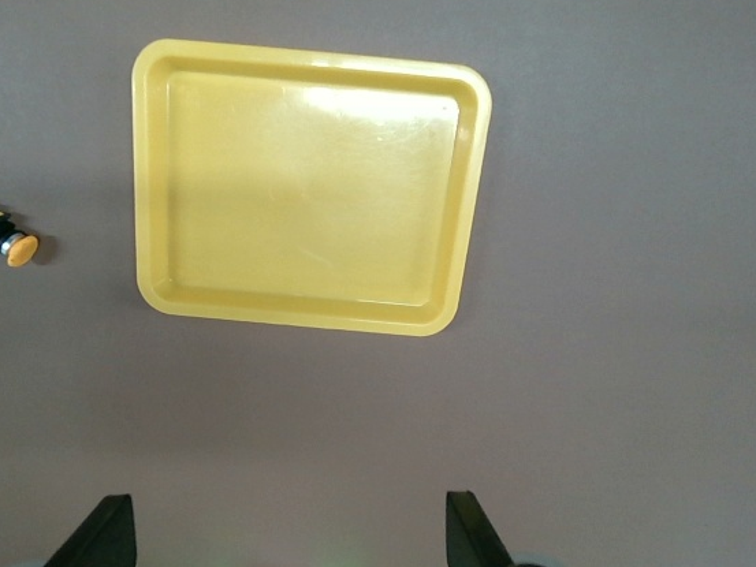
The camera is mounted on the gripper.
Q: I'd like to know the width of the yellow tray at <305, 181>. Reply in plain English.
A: Approximately 32.9 cm.
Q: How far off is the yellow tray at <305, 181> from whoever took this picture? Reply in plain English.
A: 53.7 cm or so.
